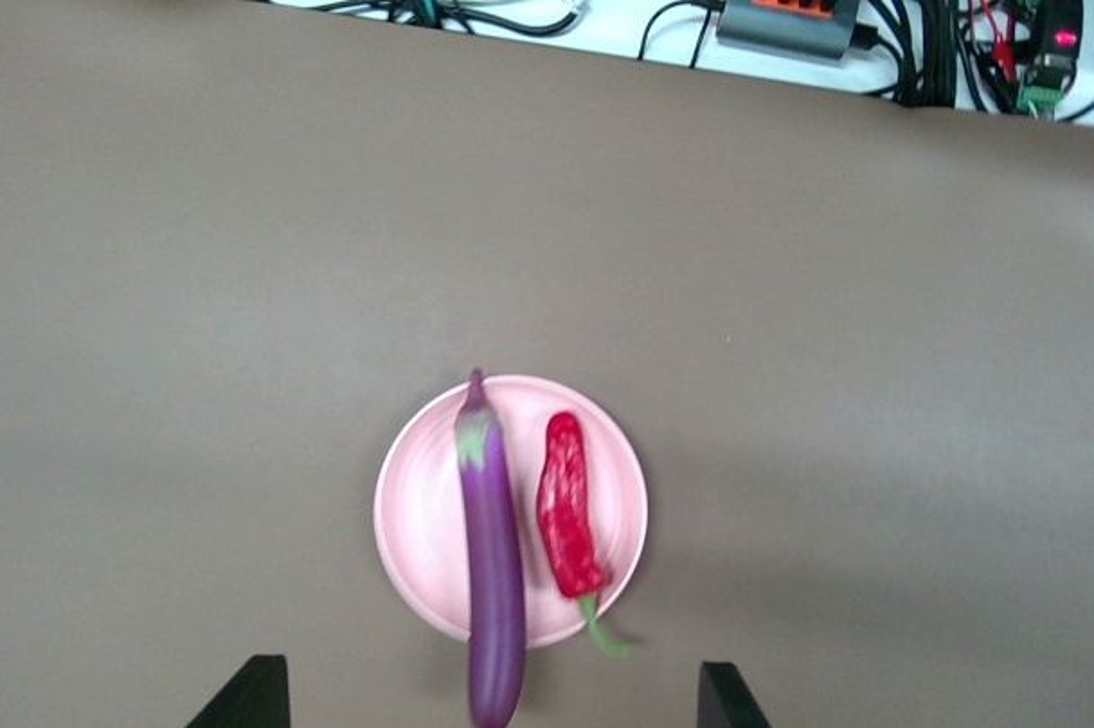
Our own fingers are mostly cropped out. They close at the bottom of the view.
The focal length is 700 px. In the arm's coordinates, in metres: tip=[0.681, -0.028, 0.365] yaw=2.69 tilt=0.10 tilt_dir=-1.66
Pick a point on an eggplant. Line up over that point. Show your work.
Eggplant: pixel (492, 559)
Spot straight below the gripper: (542, 528)
Gap right in the picture ≈ -0.034 m
Gap up in the picture ≈ -0.019 m
Picture right, in the arm's axes = (cos(yaw), sin(yaw)) = (cos(2.69), sin(2.69)) = (-0.900, 0.436)
Picture up, in the arm's axes = (-sin(yaw), cos(yaw)) = (-0.436, -0.900)
Move = gap right × picture right + gap up × picture up = -0.034 × (-0.900, 0.436) + (-0.019) × (-0.436, -0.900) = (0.039, 0.002) m
New position = tip + move = (0.681, -0.028) + (0.039, 0.002) = (0.720, -0.026) m
Length of the move = √(0.039² + 0.002²) = 0.039 m
Lined up before the move (within 0.02 m)? 0.039 ≥ 0.02, so no
